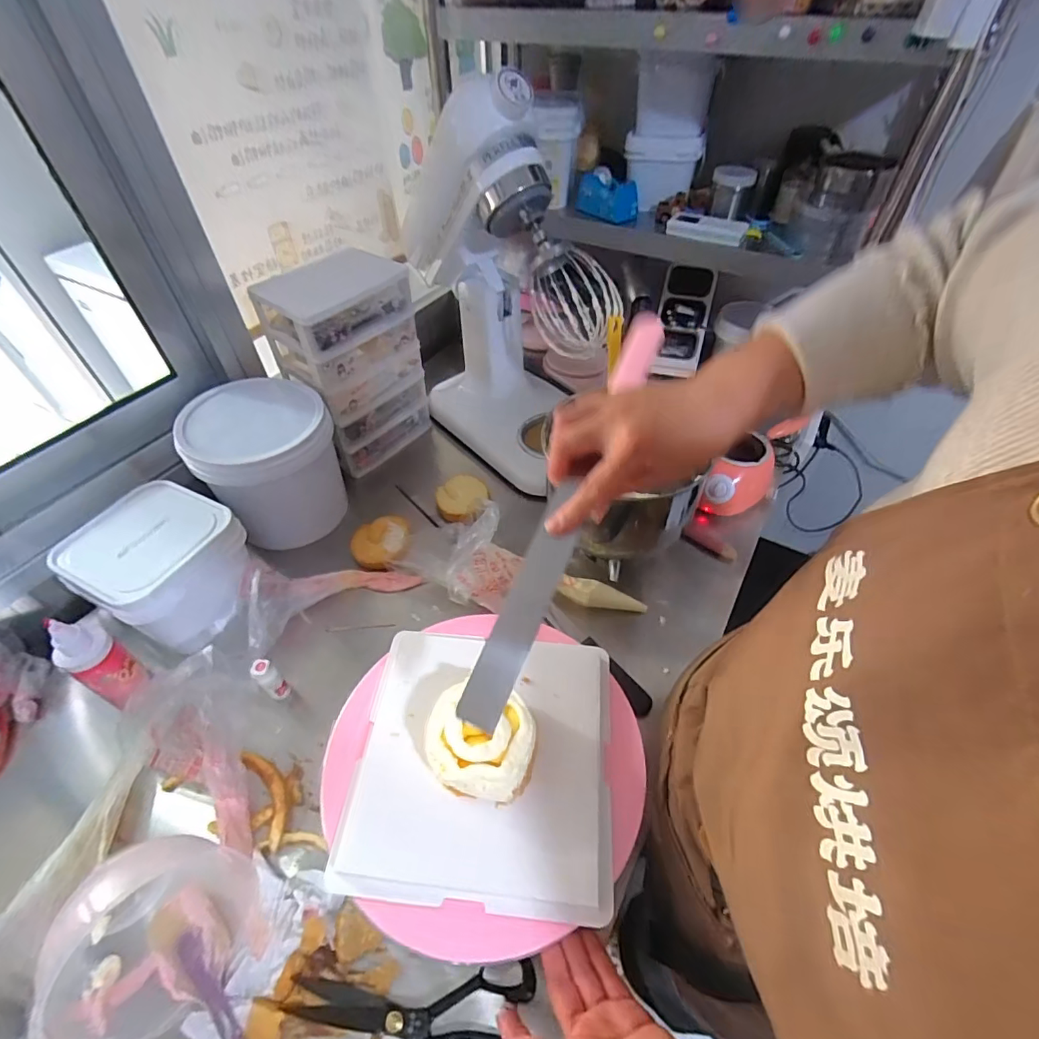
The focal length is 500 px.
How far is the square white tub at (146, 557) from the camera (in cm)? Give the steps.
Opposite edges: (75, 531), (227, 623)
True span ≈ 23.8 cm
Span in the image = sqrt((227 - 75)^2 + (623 - 531)^2) = 178 px
Depth = focal length * true span / span in the image = 500 * 23.8 / 178 = 66.9 cm
